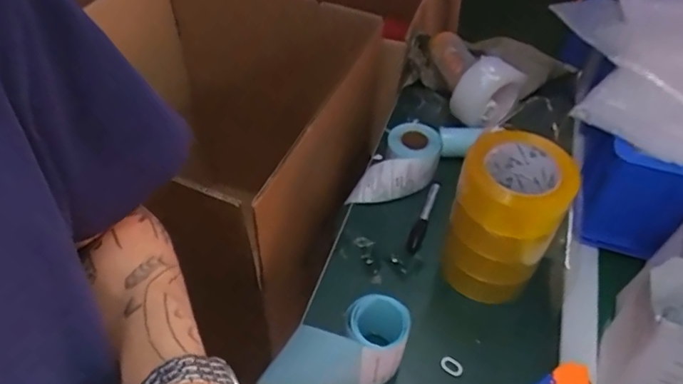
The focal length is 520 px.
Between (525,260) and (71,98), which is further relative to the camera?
(525,260)

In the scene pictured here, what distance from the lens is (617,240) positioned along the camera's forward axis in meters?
0.69

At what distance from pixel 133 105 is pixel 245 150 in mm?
734

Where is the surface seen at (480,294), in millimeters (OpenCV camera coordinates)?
(168, 123, 631)

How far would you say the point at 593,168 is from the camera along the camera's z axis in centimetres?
64.1

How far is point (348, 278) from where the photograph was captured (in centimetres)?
68.7

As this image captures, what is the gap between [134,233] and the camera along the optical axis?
35.8cm

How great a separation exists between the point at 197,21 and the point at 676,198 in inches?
33.01

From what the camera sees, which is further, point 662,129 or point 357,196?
point 357,196

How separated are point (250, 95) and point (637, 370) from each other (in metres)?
0.76

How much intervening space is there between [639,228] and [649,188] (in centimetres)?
7.5

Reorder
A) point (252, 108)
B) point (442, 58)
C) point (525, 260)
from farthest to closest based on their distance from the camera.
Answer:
1. point (252, 108)
2. point (442, 58)
3. point (525, 260)

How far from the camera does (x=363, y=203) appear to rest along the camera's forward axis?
747mm

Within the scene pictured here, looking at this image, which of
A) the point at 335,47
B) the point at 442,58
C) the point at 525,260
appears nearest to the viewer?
the point at 525,260

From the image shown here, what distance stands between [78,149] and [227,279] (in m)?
0.27

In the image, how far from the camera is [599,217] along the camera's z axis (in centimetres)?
68.3

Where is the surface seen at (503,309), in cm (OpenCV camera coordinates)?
(19.2, 13.9, 62.1)

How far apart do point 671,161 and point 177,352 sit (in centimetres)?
55.8

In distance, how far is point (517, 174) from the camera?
0.62 m

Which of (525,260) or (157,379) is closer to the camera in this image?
(157,379)

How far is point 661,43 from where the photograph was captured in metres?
0.70

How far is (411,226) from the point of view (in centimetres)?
72.1

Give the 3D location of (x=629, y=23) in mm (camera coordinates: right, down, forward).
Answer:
(406, -237, 740)
